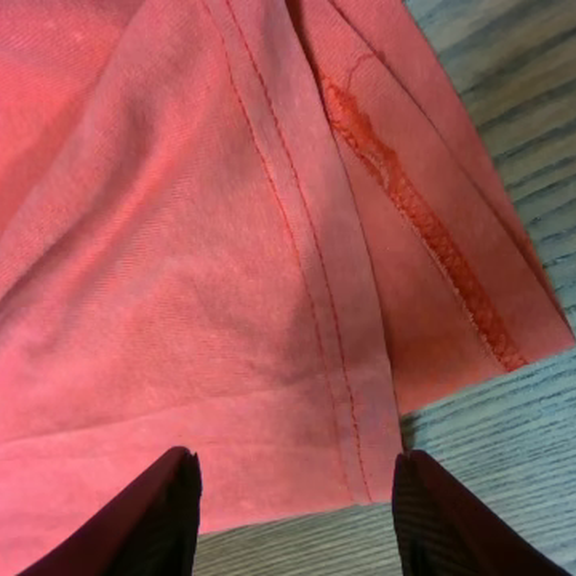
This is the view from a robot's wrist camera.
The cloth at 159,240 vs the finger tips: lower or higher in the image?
higher
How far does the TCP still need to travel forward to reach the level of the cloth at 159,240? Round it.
roughly 7 centimetres
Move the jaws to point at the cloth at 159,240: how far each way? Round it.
left by 4 centimetres and up by 2 centimetres
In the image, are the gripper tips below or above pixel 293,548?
above
